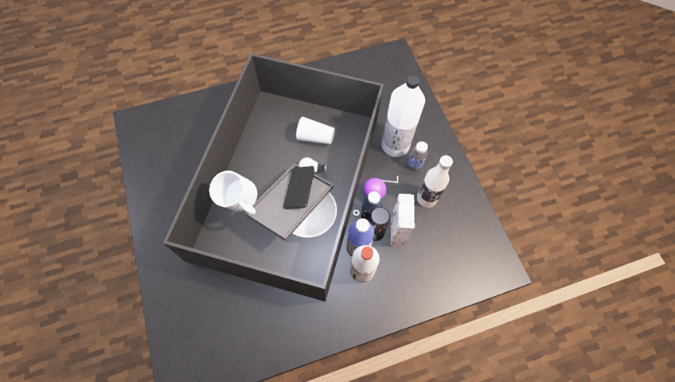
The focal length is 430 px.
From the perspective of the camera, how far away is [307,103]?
139.6 centimetres

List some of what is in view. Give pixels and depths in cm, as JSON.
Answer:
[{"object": "phone", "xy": [299, 187], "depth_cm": 117.3}, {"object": "ball", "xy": [374, 187], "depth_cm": 120.8}, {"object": "bottle", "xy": [403, 118], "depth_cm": 113.4}]

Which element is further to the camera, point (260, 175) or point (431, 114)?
point (431, 114)

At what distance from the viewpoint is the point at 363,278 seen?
1122mm

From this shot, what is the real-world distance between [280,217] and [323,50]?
5.962 feet

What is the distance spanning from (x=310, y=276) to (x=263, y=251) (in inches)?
5.82

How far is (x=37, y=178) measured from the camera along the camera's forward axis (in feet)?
7.546

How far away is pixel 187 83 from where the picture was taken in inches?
101.08

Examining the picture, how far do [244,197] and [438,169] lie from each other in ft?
1.601

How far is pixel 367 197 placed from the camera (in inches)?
45.20

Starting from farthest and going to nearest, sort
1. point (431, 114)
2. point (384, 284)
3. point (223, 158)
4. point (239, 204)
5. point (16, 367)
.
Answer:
point (16, 367), point (431, 114), point (223, 158), point (384, 284), point (239, 204)

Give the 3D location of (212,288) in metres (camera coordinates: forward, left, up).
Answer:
(1.152, 0.334, -0.260)

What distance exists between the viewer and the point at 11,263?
2113 mm

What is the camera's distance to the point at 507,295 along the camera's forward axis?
2.087 meters

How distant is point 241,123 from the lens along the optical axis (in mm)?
1317

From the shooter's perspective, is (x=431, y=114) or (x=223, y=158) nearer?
(x=223, y=158)

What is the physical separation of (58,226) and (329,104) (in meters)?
1.676

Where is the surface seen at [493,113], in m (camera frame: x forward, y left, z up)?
(2.516, -0.911, 0.452)
